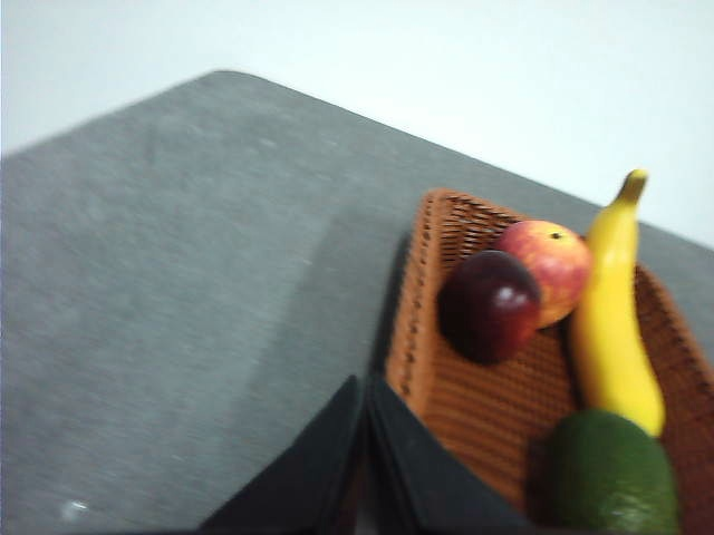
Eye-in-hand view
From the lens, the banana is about 334 millimeters away.
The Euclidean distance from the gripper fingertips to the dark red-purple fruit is 187 millimeters.
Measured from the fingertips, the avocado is 148 millimeters away.
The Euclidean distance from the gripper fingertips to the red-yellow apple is 246 millimeters.
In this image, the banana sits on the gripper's right.
